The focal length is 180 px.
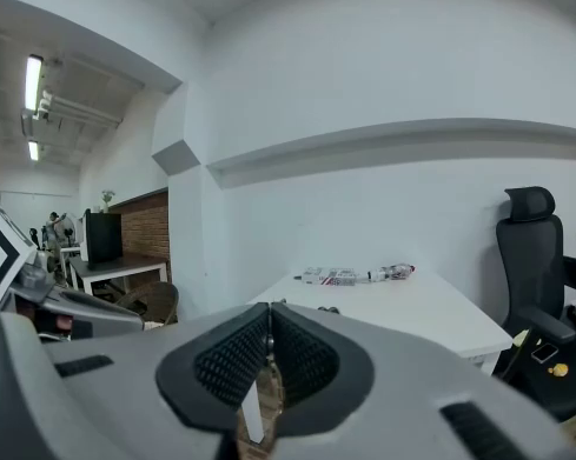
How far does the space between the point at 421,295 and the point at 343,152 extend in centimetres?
78.2

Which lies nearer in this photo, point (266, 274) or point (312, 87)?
point (312, 87)

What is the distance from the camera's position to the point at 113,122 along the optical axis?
178.6cm

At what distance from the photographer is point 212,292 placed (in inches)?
43.61

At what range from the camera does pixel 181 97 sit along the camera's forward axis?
3.034 feet

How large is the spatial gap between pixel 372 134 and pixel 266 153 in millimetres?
604

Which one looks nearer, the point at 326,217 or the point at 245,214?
the point at 326,217

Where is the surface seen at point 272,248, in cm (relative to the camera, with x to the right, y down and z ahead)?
(-9.4, 11.8, 110.1)

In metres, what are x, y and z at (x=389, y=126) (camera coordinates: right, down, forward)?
(0.496, -0.484, 0.723)

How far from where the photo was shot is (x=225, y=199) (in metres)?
1.21

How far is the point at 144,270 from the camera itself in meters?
1.25

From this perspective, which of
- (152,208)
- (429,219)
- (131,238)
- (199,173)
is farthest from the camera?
(131,238)

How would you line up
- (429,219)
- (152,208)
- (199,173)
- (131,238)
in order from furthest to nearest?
(131,238) → (152,208) → (199,173) → (429,219)

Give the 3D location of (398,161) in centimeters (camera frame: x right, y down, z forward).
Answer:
(58.6, -34.6, 82.6)

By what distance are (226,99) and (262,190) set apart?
695mm

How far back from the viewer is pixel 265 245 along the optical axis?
1.12 metres

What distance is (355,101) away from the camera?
2.413 feet

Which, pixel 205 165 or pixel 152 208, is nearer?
pixel 205 165

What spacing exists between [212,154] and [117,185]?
1964 millimetres

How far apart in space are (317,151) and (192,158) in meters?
0.81

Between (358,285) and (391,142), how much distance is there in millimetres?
748

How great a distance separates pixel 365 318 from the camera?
511mm

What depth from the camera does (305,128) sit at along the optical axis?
828mm
